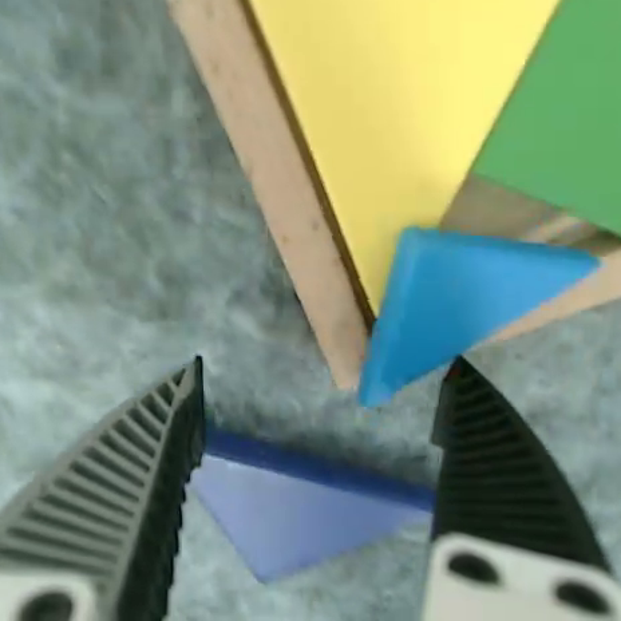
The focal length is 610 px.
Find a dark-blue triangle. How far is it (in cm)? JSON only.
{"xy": [288, 507], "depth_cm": 12.9}
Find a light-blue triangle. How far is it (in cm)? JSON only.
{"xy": [447, 308], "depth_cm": 9.7}
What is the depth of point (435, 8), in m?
0.089
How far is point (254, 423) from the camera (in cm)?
12.9
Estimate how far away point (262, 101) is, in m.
0.093
